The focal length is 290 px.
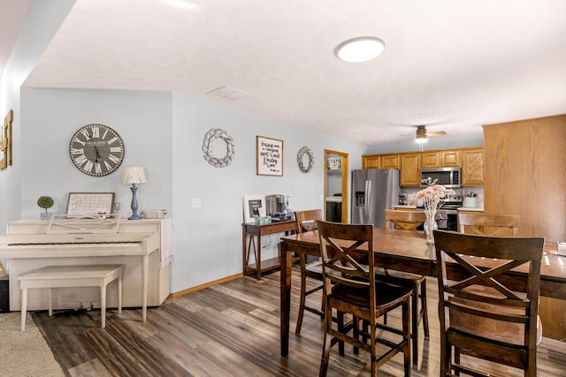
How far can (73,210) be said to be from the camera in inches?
122

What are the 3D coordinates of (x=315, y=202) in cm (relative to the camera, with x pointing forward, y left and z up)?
(549, -61, -27)

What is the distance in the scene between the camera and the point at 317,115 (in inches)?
168

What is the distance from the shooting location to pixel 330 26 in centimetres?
191

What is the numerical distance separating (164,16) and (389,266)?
2.10 metres

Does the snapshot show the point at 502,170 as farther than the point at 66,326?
Yes

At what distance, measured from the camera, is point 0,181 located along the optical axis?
4.30m

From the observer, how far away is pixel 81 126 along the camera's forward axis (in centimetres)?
319

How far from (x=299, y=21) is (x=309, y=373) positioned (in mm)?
2327

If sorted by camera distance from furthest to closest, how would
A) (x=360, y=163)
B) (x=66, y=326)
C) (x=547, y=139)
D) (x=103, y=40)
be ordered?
(x=360, y=163)
(x=547, y=139)
(x=66, y=326)
(x=103, y=40)

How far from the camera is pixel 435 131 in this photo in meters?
4.93

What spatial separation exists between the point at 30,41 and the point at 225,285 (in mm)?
3255

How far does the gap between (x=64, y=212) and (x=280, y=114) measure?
292cm

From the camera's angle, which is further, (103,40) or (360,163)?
(360,163)

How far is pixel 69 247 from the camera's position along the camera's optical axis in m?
2.65

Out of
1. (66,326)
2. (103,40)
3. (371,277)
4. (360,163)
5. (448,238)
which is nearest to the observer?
(448,238)

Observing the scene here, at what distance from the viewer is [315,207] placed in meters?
5.49

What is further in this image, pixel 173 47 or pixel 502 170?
pixel 502 170

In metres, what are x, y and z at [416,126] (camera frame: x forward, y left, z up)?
(4.86, -2.26, 1.05)

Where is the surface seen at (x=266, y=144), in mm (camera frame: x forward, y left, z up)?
(4434, 252, 681)

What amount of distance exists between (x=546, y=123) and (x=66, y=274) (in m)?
5.38

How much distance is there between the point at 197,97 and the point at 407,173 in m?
4.65

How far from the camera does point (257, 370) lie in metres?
1.97
